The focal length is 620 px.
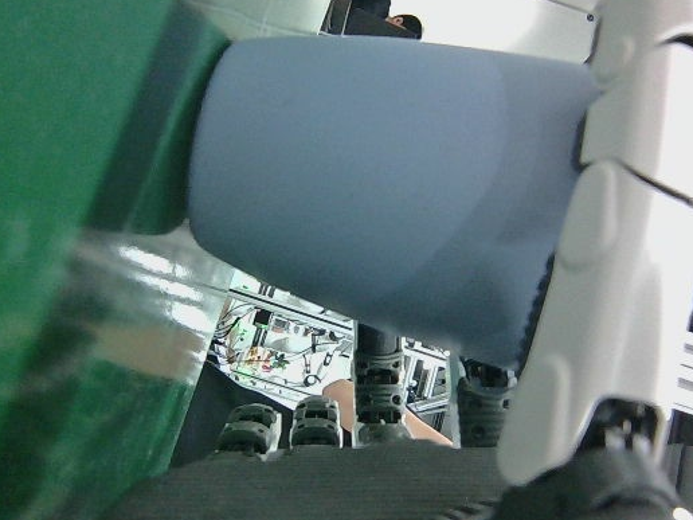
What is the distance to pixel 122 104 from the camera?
0.315 feet

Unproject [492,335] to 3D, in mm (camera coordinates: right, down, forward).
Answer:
(32, 17, 137)

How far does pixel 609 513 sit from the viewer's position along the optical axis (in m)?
0.069

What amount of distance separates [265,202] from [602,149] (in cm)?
7.3

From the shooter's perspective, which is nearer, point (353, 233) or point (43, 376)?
point (43, 376)

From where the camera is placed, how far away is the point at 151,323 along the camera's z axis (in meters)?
0.159

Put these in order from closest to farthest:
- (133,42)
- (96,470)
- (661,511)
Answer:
(661,511), (133,42), (96,470)

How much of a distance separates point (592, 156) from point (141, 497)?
0.087 meters

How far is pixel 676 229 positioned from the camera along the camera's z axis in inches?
3.05

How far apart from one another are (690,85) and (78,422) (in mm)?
122

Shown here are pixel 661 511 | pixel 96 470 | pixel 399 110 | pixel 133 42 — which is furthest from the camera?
pixel 96 470

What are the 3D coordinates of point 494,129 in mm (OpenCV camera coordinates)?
(29, -25, 123)

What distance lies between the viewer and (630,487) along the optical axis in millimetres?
70

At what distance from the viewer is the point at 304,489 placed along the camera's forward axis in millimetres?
99

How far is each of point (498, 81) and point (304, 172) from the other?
44 millimetres

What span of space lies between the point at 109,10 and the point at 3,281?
38 mm

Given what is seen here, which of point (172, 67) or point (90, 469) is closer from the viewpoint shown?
point (172, 67)

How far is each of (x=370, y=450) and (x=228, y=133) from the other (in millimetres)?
72

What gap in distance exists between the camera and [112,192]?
104mm

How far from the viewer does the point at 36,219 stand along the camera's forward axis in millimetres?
81

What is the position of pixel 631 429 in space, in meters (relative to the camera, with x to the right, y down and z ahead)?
(0.034, 0.020, 0.074)

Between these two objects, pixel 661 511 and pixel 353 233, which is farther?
pixel 353 233

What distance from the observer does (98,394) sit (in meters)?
0.132
